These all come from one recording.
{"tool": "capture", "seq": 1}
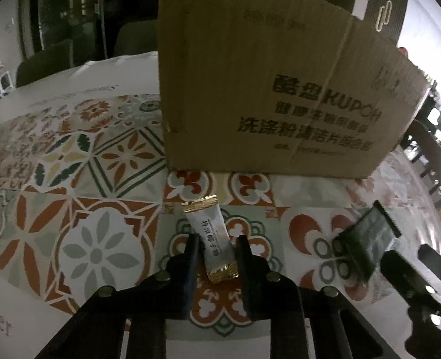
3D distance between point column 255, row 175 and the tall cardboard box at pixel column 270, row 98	0.08 m.
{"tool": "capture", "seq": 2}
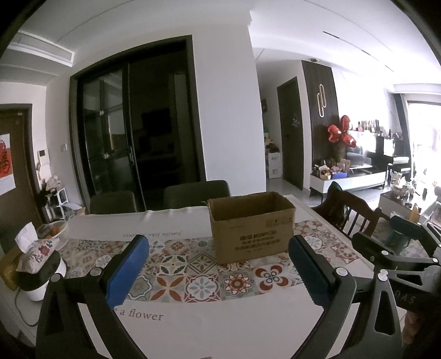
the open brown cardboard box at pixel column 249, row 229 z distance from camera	0.42 m.
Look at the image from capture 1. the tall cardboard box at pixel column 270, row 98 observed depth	0.11 m.
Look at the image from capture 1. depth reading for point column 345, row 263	0.12 m.
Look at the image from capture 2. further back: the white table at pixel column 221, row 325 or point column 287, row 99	Point column 287, row 99.
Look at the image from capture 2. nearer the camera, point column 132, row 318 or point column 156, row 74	Point column 132, row 318.
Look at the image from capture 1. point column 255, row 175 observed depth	0.17 m.
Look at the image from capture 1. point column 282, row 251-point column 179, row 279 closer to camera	Point column 179, row 279.
